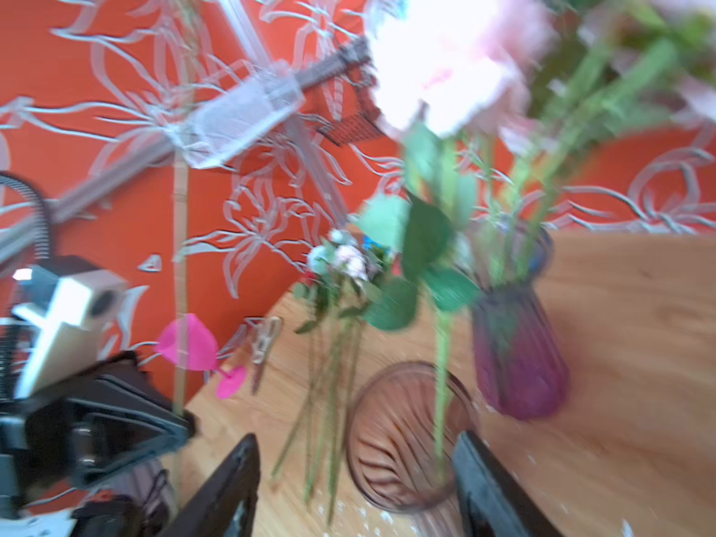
fingertip-to-vase near (380,433) lateral offset ... 1.5 centimeters right
